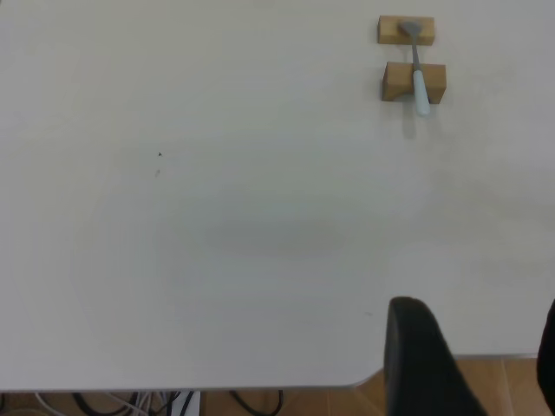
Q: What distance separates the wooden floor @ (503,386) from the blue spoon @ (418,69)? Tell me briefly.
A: 111.1 centimeters or so.
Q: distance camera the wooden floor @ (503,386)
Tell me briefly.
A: Estimated at 138.3 centimeters.
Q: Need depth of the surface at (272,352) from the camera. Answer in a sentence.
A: It's 45.9 centimeters away.
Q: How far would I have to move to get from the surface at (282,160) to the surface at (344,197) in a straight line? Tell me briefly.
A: 7.5 centimeters or so.
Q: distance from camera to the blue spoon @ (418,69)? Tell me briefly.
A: Estimated at 54.5 centimeters.
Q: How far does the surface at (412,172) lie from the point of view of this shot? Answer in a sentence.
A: The surface at (412,172) sits about 53.5 centimeters away.
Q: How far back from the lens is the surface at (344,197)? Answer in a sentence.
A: I'd say 52.4 centimeters.
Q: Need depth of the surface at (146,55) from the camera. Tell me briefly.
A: Close to 60.5 centimeters.
